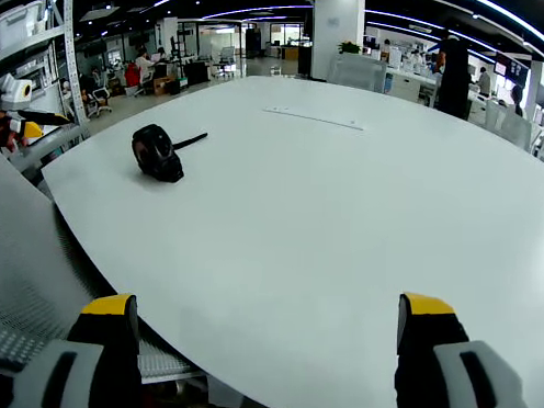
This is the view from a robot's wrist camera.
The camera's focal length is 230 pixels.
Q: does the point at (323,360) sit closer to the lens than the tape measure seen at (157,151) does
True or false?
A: True.
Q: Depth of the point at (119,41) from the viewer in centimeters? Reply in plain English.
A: Approximately 407.6 cm.
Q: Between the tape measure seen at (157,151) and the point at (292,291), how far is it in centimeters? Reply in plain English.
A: Just about 28.2 cm.
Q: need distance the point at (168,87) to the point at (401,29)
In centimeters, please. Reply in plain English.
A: My estimate is 623.6 cm.
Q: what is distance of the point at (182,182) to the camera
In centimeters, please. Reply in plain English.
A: That's 35.5 cm.
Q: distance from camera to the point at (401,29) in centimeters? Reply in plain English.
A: About 430.2 cm from the camera.
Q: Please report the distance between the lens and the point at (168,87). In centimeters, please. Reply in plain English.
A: It's about 365.4 cm away.
